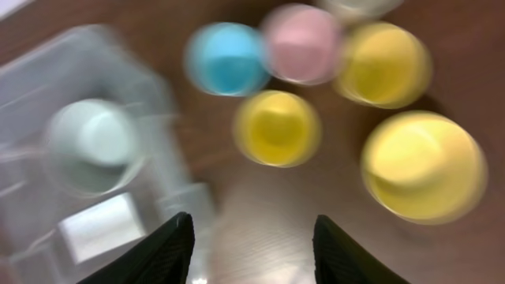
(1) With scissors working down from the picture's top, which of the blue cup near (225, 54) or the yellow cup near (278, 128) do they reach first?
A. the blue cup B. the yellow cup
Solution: A. the blue cup
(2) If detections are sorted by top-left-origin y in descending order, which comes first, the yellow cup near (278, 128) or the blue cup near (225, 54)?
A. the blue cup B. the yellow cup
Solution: B. the yellow cup
